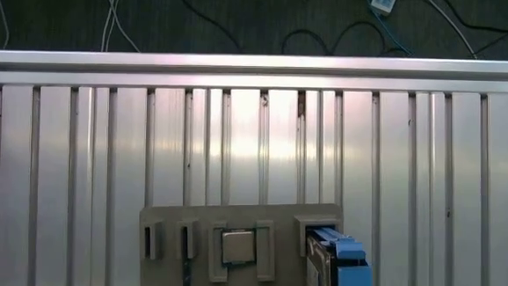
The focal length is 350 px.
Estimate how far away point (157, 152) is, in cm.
36.7
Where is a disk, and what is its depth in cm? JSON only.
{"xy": [337, 268], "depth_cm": 20.8}
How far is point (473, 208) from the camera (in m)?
0.375
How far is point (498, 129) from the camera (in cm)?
37.8
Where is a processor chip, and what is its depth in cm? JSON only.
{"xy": [236, 245], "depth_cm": 34.8}
